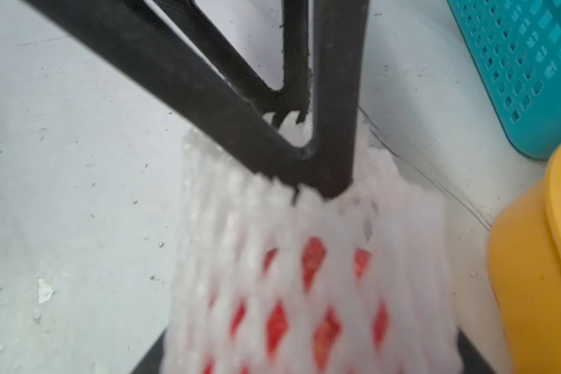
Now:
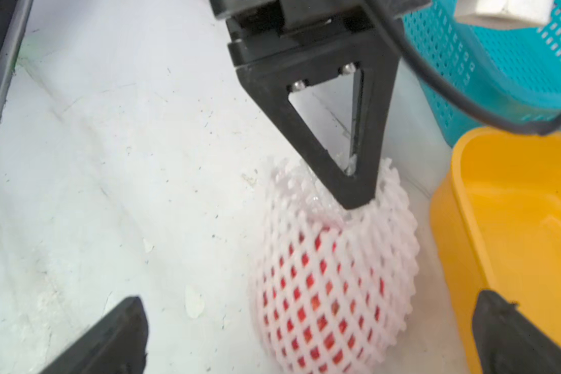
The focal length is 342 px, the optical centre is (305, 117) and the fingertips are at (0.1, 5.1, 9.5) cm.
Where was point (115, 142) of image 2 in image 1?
[25, 121]
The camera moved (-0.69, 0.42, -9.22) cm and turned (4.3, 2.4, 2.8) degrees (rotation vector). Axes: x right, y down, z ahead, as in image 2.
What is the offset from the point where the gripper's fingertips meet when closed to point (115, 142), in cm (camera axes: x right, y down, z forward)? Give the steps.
Match in image 1: (25, 121)
Lens distortion: small
Without the rotation = (25, 121) rotated by (-4.3, -2.4, -2.8) degrees = (0, 162)
Disparity in x = 0 − 115 = -115 px
Pixels from centre = 0 − 305 = -305 px
Depth = (focal length × move right − pixels from centre × move ahead) / disparity = (342 × (-0.69) − (-305) × (-9.22)) / (-115) = (-235.98 − 2812.1) / (-115) = -3048.08 / (-115) = 26.5 cm
Right of the camera ≈ -14.8 cm
Down from the camera ≈ 1.8 cm
From the fingertips = (right, down, depth) − fingertips = (-14.8, 1.8, 26.5) − (0.1, 5.1, 9.5) = (-14.9, -3.3, 17.0) cm
Would closing now pinch that exact spot? no
